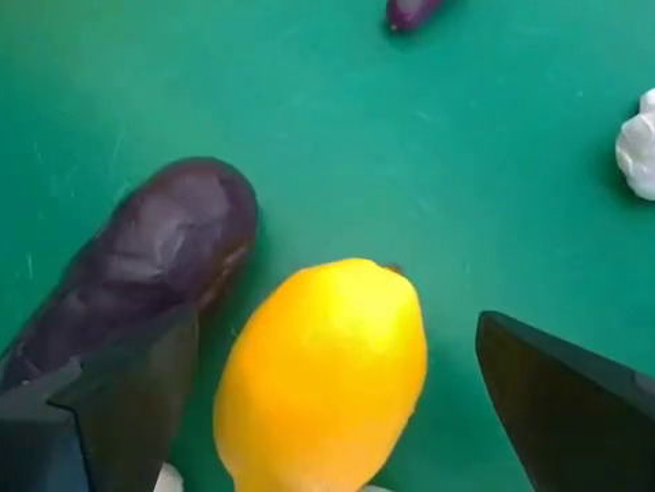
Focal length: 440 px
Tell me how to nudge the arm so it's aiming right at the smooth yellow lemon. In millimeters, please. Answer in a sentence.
Jog 7 mm left and 2 mm down.
